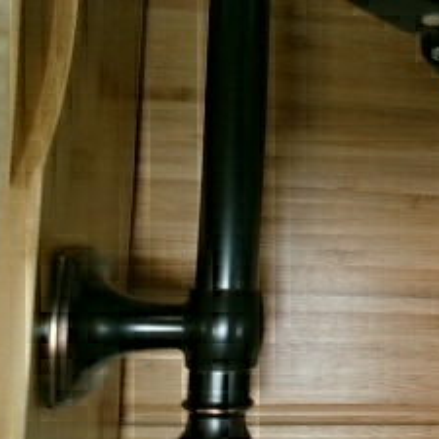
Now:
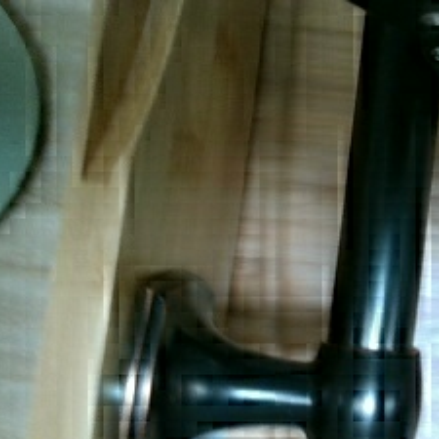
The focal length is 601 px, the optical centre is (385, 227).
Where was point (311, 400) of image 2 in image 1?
moved
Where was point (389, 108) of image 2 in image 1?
moved
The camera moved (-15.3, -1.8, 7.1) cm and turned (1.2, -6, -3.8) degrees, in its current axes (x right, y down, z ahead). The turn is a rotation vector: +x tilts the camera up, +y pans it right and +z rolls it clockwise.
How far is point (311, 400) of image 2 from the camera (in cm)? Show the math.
Match in image 1: it moved, so can't triangulate
Estimated depth ≈ 11.7 cm
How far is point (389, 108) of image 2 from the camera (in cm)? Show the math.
Match in image 1: it moved, so can't triangulate
Estimated depth ≈ 12.0 cm
